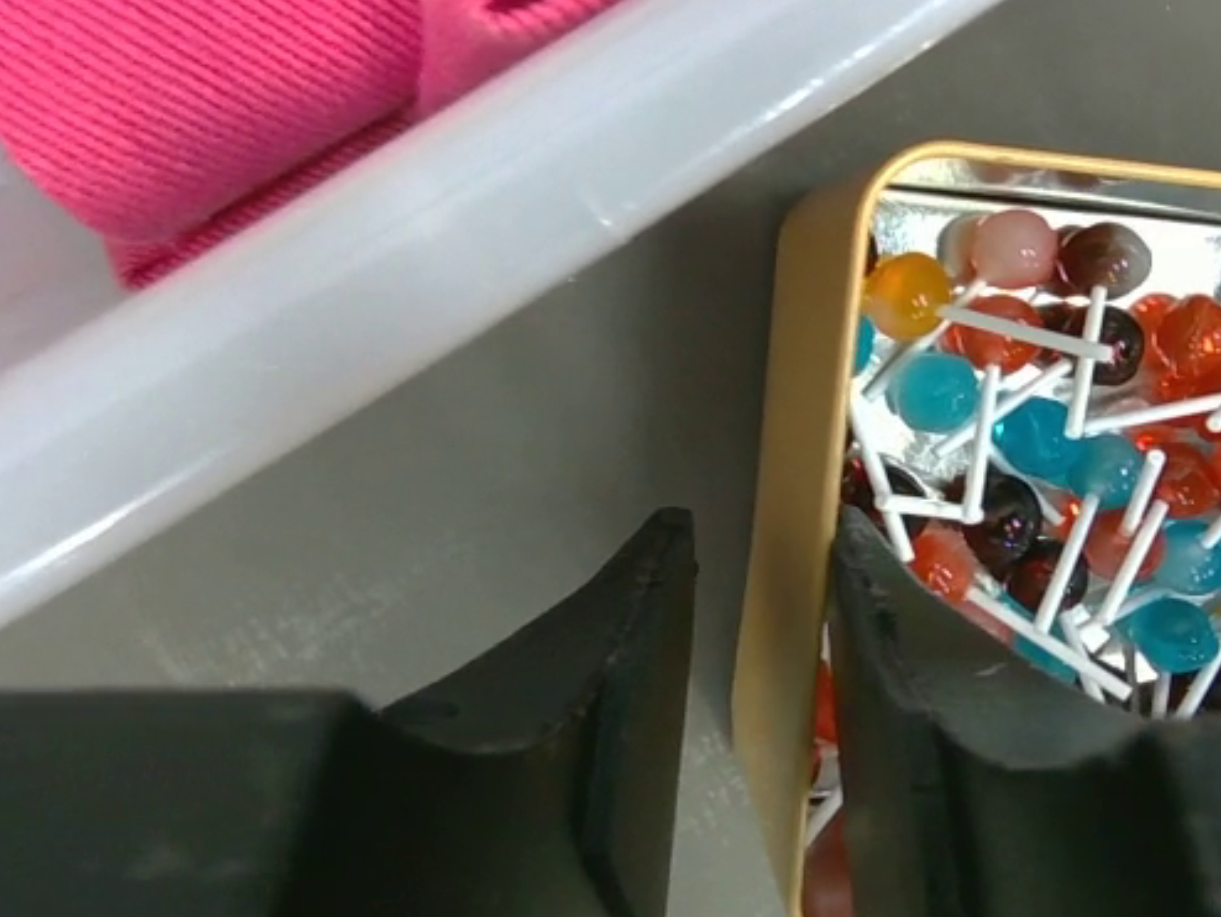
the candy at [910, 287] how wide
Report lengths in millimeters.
roughly 15 mm

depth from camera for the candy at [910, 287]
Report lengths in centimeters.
About 16.3 cm from the camera.

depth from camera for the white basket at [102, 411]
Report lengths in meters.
Somewhere near 0.065 m.

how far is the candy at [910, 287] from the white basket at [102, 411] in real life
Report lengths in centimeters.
12.3 cm

